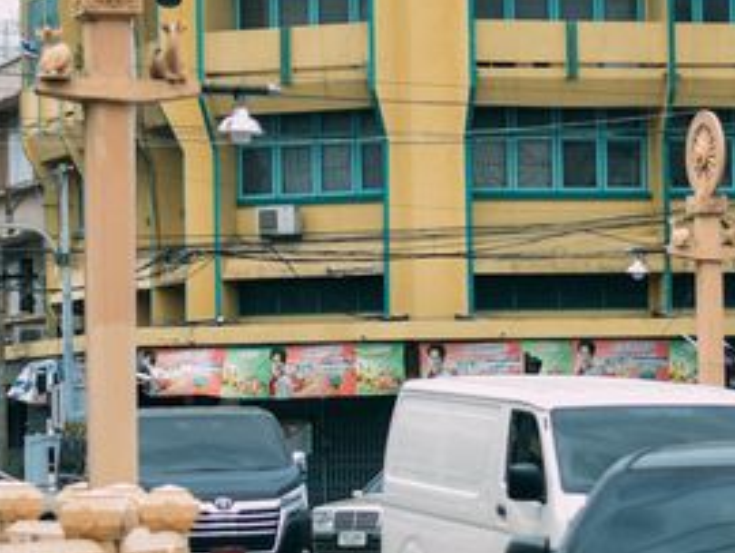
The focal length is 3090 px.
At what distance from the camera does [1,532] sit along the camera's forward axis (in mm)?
19294

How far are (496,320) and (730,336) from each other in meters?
4.94

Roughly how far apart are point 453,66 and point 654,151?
16.2 ft

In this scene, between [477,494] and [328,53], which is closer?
[477,494]

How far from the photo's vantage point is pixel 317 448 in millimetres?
64030

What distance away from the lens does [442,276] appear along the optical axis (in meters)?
62.1

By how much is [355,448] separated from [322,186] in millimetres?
5522

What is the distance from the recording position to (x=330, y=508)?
44.2m

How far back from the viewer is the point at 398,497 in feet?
72.2

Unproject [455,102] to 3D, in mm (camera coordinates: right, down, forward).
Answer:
(1769, -3484, 61685)

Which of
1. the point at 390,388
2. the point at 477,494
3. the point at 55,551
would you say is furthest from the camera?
the point at 390,388

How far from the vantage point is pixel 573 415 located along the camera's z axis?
2008 cm

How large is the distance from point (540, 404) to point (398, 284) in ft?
137

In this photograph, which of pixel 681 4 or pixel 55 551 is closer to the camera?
pixel 55 551

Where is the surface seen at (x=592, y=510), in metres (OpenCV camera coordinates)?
(1.02, 1.07, 14.13)

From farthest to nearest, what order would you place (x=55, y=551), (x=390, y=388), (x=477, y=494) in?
(x=390, y=388) > (x=477, y=494) > (x=55, y=551)

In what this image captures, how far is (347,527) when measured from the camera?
43.6m

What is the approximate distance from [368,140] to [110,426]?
42403 mm

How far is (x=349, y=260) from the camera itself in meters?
62.4

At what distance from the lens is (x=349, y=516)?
43.6 metres

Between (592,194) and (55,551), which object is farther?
(592,194)

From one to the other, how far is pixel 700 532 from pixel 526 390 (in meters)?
6.64

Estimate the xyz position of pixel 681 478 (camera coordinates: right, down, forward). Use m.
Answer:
(1.44, 0.92, 14.18)
